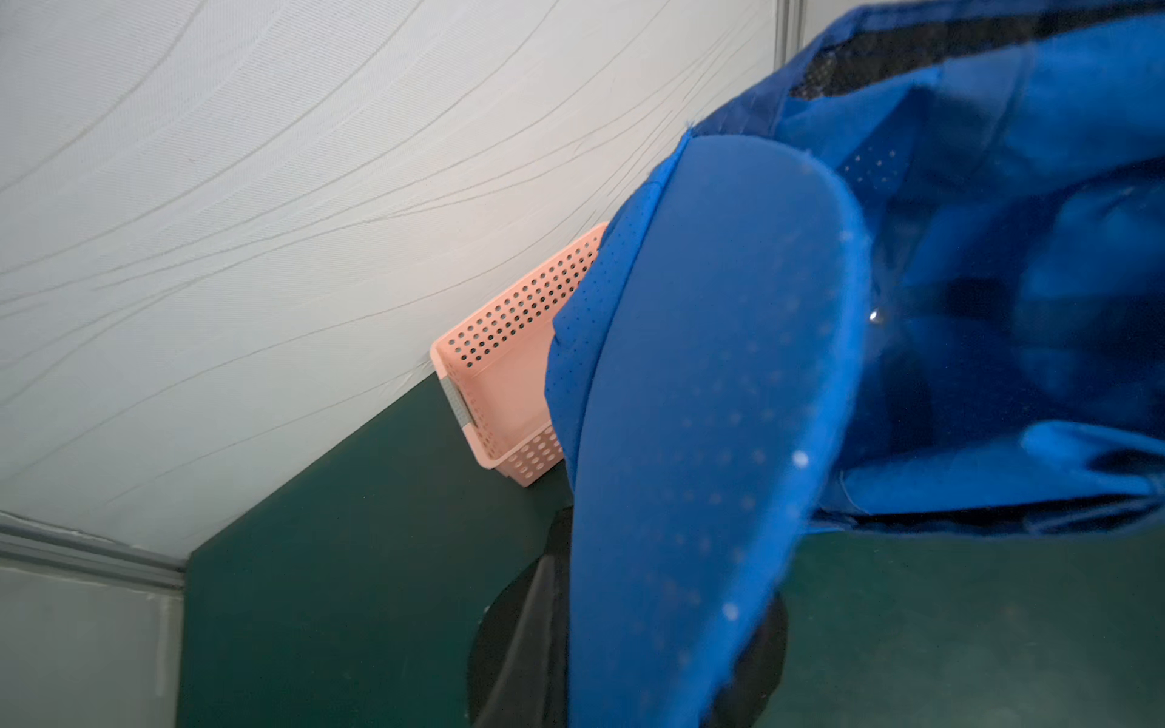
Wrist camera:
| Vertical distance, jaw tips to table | 12.4 inches |
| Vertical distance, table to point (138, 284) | 11.2 inches |
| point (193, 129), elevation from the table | 13.8 inches |
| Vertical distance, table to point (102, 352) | 10.2 inches |
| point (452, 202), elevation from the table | 6.8 inches |
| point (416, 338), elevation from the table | 2.2 inches |
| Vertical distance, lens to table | 16.4 inches |
